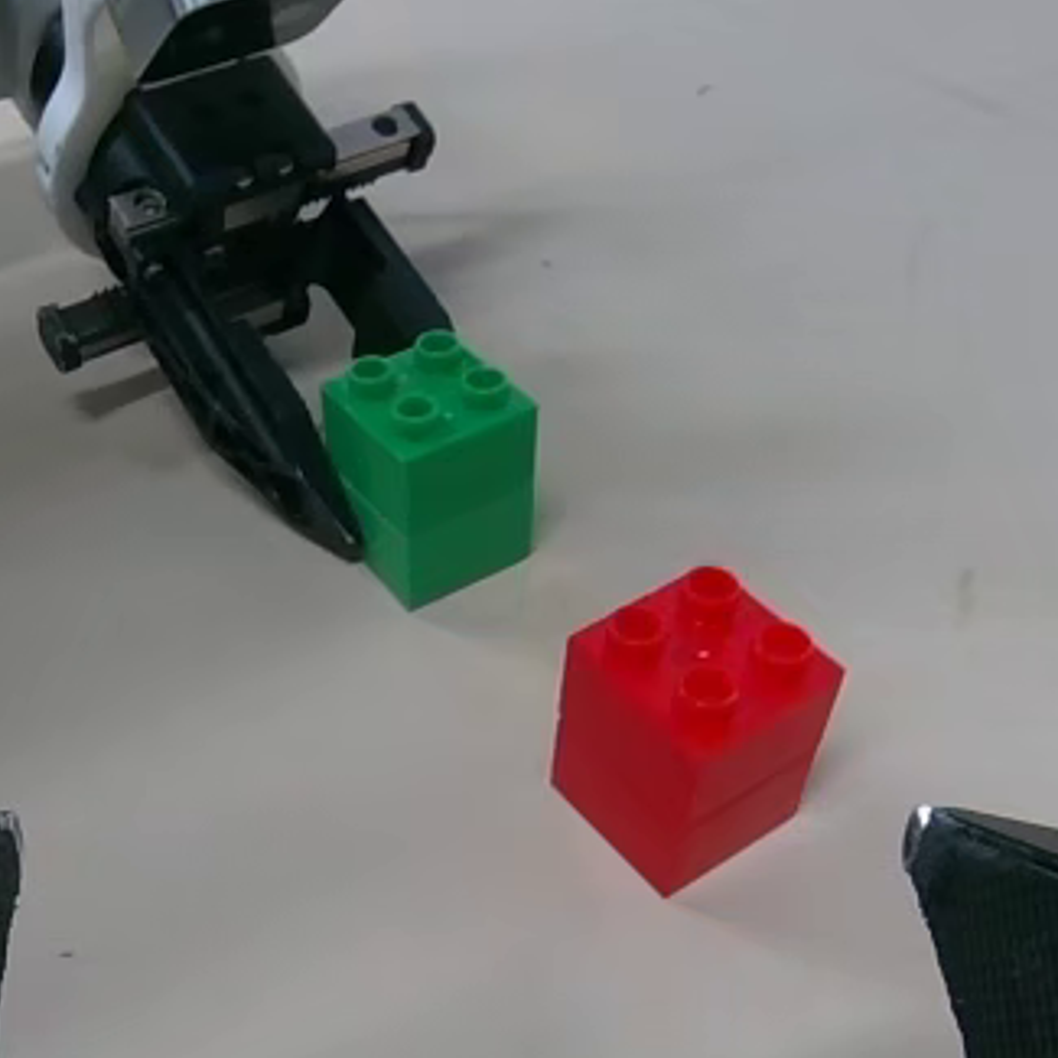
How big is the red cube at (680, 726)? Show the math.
True size ~ 4.7 cm
Opposite edges: (586, 821), (789, 618)
Size in the image = sqrt((789 - 586)**2 + (821 - 618)**2) = 287 px
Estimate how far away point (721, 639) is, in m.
0.200
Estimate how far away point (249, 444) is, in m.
0.268
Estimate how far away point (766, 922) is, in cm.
20.4
